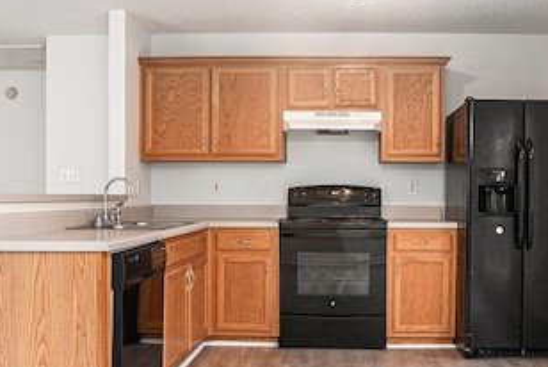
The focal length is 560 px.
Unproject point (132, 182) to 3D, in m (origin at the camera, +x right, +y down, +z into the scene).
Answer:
(-0.99, 0.00, 4.10)

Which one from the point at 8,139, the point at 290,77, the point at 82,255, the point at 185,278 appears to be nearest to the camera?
the point at 82,255

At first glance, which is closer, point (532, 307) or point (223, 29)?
point (532, 307)

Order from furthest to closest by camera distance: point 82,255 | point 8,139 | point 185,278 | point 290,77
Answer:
point 8,139, point 290,77, point 185,278, point 82,255

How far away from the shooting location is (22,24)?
15.5ft

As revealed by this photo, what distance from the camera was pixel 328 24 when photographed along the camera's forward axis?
14.5ft

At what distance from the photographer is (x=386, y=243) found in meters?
3.95

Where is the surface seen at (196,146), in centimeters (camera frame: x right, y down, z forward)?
(-59, -28, 452)

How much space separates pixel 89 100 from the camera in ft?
16.3

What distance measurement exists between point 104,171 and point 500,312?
3395mm

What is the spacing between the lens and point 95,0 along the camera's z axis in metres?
4.11

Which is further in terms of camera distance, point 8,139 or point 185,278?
point 8,139

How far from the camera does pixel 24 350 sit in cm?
238

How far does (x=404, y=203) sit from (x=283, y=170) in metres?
1.06

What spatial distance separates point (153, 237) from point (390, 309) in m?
1.92

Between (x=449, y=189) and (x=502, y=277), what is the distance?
2.92ft

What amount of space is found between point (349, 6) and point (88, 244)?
2561 mm

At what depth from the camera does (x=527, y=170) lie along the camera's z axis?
11.8 feet

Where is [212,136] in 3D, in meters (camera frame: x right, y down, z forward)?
(-0.47, -0.37, 4.50)

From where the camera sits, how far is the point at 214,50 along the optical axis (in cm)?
481

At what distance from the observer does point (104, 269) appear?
2.36m

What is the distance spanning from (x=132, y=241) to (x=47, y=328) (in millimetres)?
484
